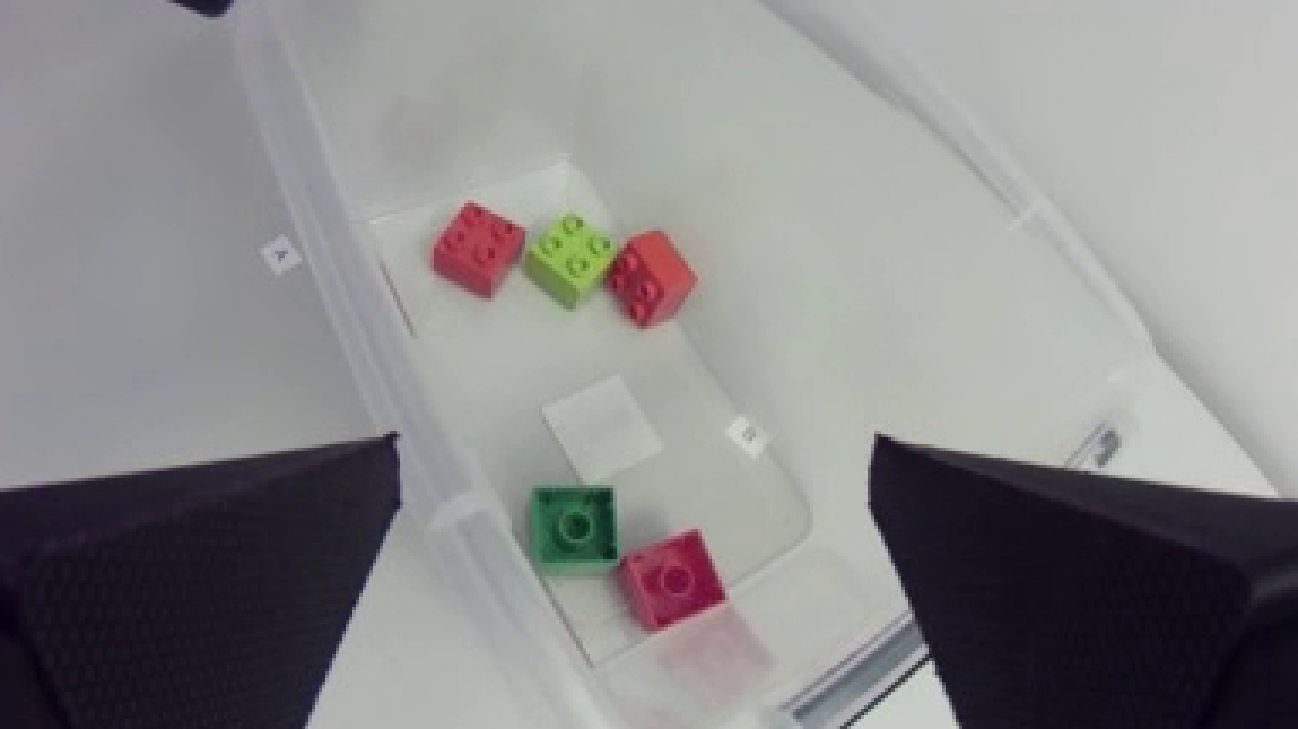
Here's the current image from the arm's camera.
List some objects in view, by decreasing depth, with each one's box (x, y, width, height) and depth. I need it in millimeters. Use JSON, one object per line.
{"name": "lime green toy block", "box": [525, 214, 92, 95], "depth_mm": 346}
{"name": "red toy block", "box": [607, 231, 88, 98], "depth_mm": 340}
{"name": "red toy block", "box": [434, 203, 91, 95], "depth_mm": 336}
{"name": "red toy block", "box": [617, 529, 108, 102], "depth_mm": 278}

